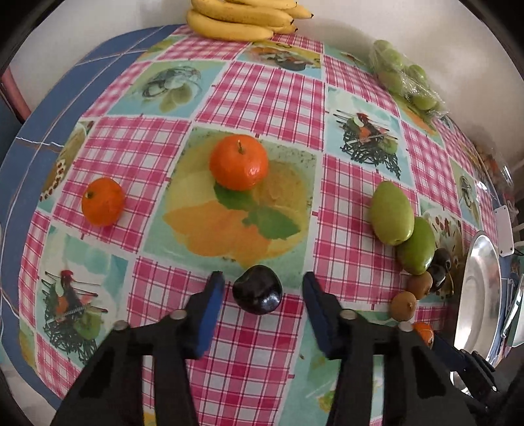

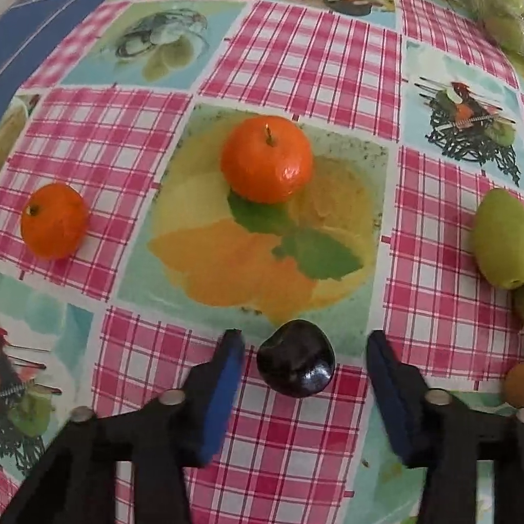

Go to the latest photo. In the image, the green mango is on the right.
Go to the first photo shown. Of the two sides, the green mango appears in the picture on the right.
